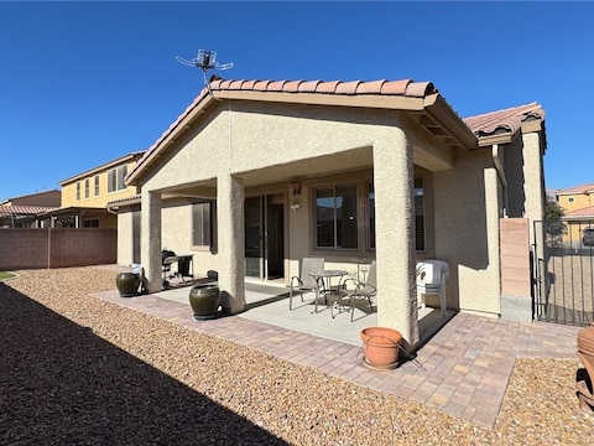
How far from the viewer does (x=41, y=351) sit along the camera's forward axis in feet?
19.0

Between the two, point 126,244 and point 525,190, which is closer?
point 525,190

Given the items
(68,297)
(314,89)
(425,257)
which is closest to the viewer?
(314,89)

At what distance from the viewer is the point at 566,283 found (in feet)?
40.3

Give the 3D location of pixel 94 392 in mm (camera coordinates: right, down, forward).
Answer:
(-2765, 2301, 4311)

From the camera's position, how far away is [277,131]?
682 centimetres

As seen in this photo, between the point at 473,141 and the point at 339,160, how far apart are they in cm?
284

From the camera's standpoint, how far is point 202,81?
1427 cm

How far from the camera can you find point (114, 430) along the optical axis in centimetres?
344

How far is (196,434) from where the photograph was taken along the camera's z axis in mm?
3378

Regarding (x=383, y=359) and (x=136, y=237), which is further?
(x=136, y=237)

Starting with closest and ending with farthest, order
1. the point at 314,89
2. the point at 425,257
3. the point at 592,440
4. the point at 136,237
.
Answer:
the point at 592,440 < the point at 314,89 < the point at 425,257 < the point at 136,237

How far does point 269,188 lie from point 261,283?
3.46 metres

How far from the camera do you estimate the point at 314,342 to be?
6.06 m

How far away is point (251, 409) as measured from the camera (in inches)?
152

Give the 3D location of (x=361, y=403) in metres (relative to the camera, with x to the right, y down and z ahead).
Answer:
(0.79, 2.20, 3.97)

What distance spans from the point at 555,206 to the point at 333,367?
6427 centimetres

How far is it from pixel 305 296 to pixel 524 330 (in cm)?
536

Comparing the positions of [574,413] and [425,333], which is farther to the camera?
[425,333]

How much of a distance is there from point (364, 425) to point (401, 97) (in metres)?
4.44

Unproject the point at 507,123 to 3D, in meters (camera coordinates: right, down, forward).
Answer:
(4.79, -2.27, 7.48)

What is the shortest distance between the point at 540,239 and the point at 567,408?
261 inches

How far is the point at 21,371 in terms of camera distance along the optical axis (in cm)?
495
